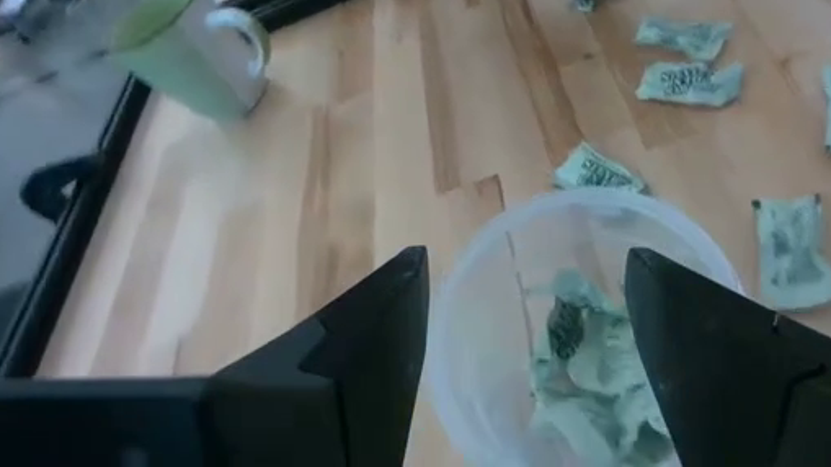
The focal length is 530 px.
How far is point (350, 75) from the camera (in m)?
0.452
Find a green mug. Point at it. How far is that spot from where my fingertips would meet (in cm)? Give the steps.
Where the fingertips would meet: pixel (530, 271), depth ~ 11.0 cm
Green mug: pixel (183, 26), depth ~ 39.6 cm
Ahead = object depth - fingertip depth = 39.6 - 11.0 = 28.6 cm
Right of the fingertips ~ -23.5 cm
Down from the fingertips ~ -13.4 cm
Total distance = sqrt(ahead**2 + right**2 + down**2) = sqrt(28.6**2 + (-23.5)**2 + (-13.4)**2) = 39.4 cm
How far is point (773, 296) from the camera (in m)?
0.232
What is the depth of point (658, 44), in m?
0.346
